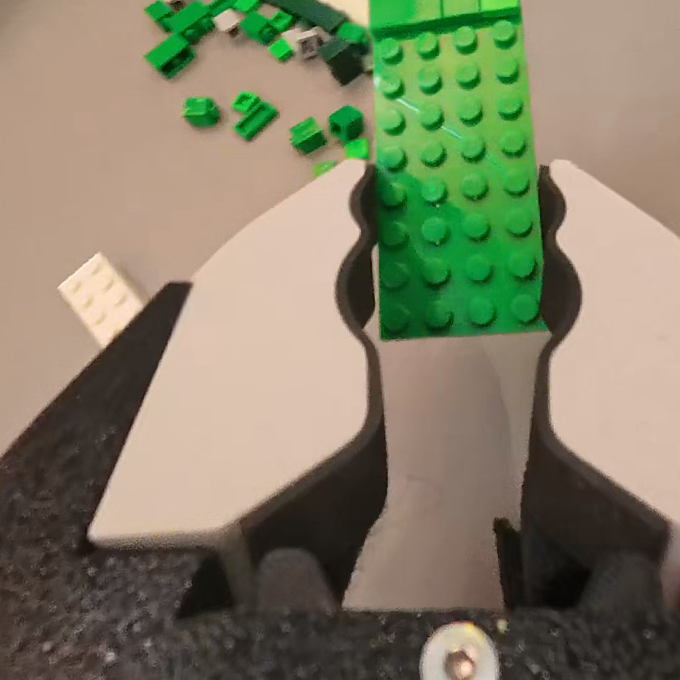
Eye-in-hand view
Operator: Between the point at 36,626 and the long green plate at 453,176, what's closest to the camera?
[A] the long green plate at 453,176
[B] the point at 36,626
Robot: B
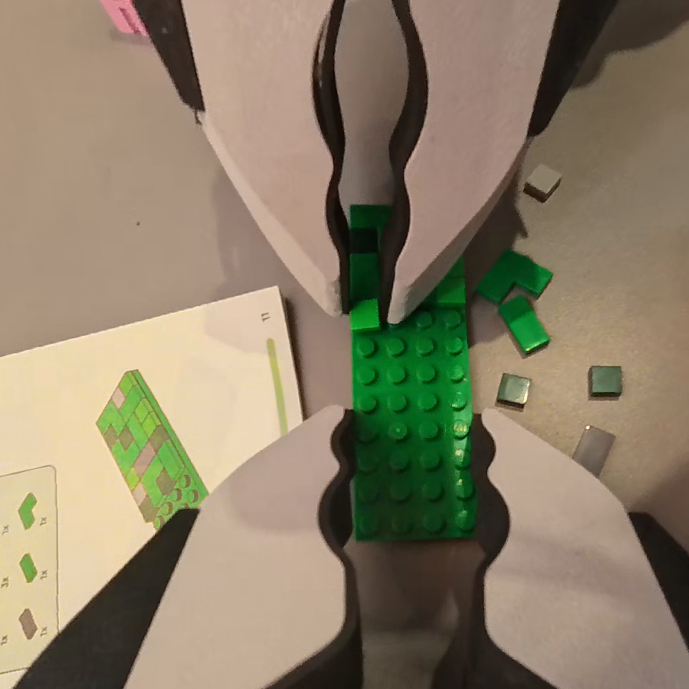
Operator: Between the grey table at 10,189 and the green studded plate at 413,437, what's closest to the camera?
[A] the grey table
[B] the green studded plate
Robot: B
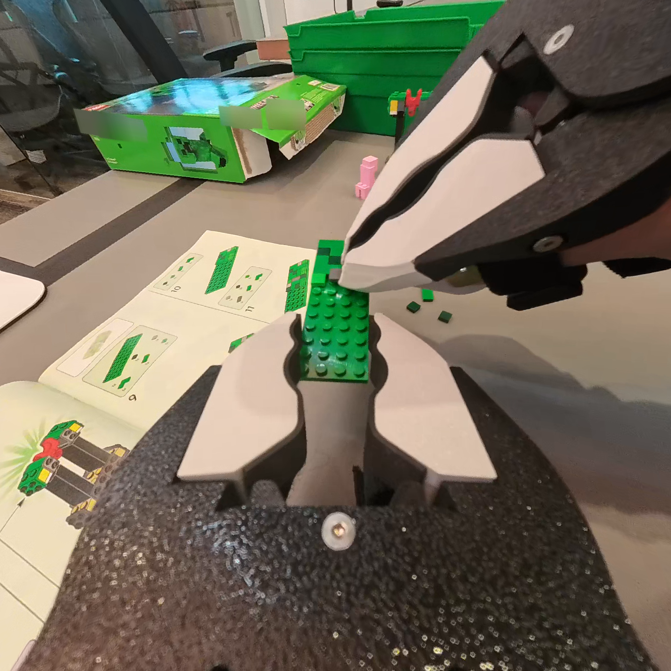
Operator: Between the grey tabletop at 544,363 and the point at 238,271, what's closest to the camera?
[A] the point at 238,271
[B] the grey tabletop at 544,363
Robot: B
